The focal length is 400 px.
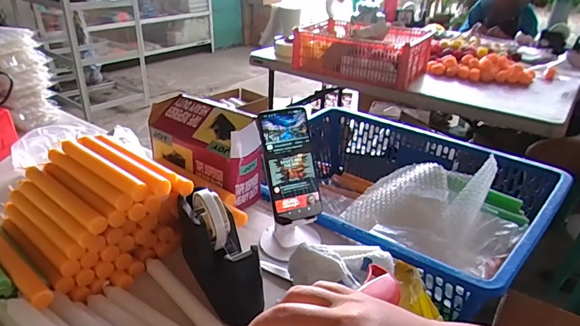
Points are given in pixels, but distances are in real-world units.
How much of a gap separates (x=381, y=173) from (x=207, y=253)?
64.6 centimetres

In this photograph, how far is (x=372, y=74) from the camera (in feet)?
4.723

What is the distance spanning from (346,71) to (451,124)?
1.512 metres

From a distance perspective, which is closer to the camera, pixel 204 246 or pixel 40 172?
pixel 204 246

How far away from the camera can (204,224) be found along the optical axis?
1.721 ft

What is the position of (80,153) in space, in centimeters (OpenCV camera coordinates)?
(-30.0, -1.4, 57.8)

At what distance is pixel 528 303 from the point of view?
2.702 ft

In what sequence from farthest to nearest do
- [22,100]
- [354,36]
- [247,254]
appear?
[354,36] → [22,100] → [247,254]

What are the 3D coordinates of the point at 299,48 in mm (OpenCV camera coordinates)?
(35, -440, 1547)

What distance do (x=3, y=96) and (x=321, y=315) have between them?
0.993m

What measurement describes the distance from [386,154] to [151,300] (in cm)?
68.7

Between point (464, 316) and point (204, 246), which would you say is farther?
point (464, 316)

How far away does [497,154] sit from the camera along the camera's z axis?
0.815m

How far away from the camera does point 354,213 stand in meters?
0.826

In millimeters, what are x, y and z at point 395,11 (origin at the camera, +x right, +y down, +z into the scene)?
(629, -903, 2411)

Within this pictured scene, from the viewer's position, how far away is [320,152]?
111.9cm

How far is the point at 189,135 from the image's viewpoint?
736 mm

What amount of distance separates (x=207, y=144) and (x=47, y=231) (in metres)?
0.273

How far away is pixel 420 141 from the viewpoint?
951mm

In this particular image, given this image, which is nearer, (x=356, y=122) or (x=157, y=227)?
(x=157, y=227)

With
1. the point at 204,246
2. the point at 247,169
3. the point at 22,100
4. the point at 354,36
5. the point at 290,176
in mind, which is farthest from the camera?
the point at 354,36

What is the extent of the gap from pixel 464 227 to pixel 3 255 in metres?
0.728

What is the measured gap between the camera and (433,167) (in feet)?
2.770
